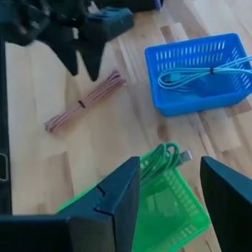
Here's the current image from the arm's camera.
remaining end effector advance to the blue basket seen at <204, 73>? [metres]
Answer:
0.279 m.
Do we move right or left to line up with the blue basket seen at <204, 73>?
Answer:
Right.
